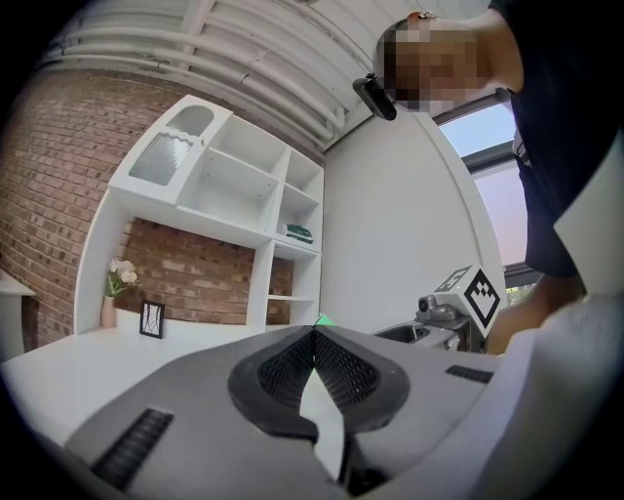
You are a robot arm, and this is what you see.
Which has the lower depth value, the point at (404, 284) or the point at (277, 293)? Answer in a sentence.
Answer: That's the point at (404, 284).
Let me know the depth of the point at (324, 218). Roughly is fine. Tell me briefly.
Answer: Roughly 143 cm.
Quick one: the point at (278, 234) or the point at (401, 203), which is farther out from the camera? Answer in a sentence.
Answer: I'd go with the point at (401, 203).
Need the farther of the point at (284, 193) and the point at (313, 176) from the camera. Answer in a sentence.
Answer: My answer is the point at (313, 176).
Please determine how far apart the point at (401, 203) and the point at (404, 284) are. Roughly is fine. Answer in a sentence.
Answer: I'd say 52 cm.
